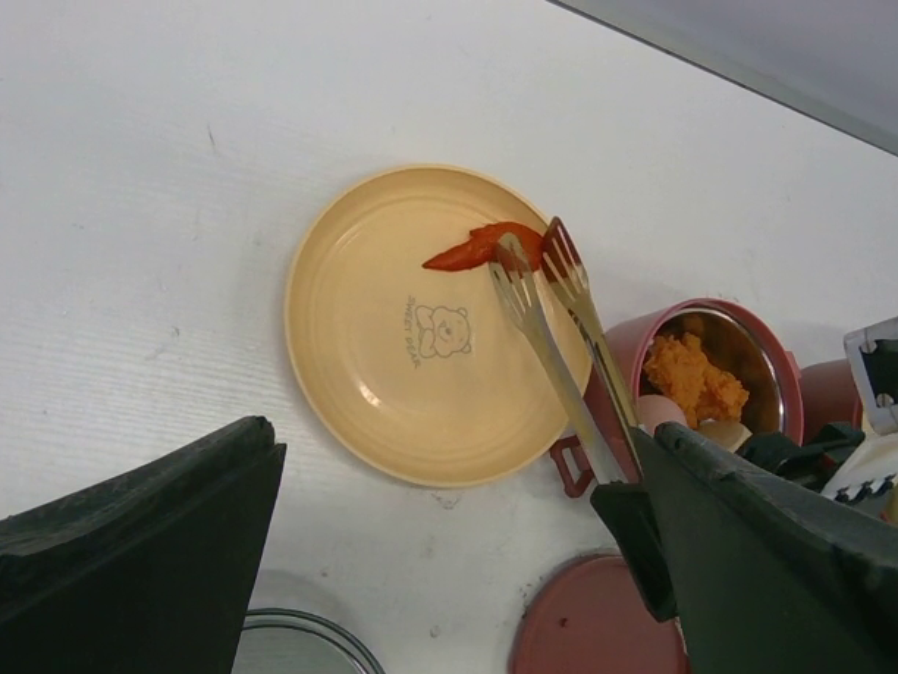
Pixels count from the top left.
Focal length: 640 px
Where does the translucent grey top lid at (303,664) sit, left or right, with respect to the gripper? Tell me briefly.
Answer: It's left for the translucent grey top lid at (303,664).
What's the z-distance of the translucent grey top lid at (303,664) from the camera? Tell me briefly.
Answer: It's 33.0 cm away.
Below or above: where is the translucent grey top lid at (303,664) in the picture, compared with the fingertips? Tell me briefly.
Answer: The translucent grey top lid at (303,664) appears below the fingertips in the picture.
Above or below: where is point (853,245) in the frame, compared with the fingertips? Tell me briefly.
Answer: In the frame, point (853,245) is above the fingertips.
